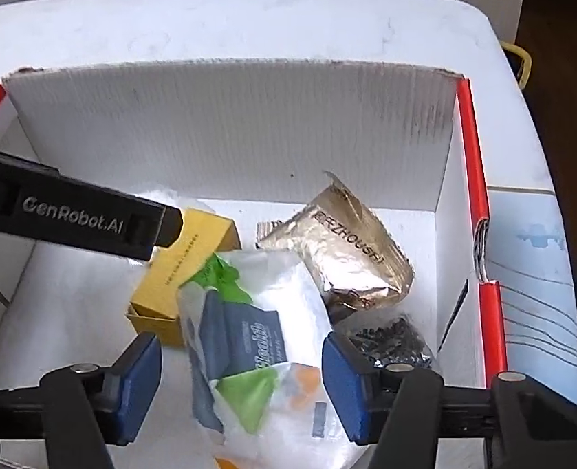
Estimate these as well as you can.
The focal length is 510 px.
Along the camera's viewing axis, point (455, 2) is 489 millimeters out.
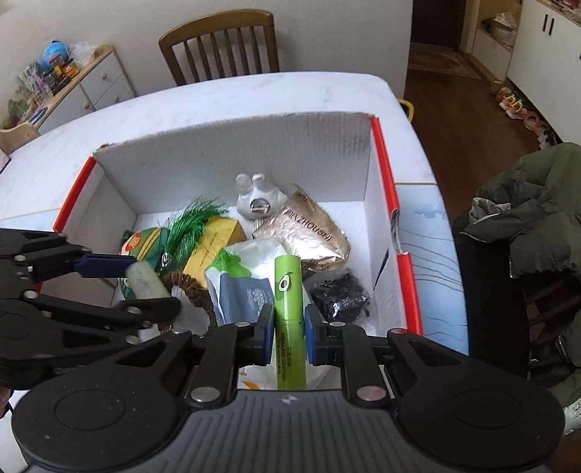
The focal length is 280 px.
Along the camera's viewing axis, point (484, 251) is 539 millimeters out.
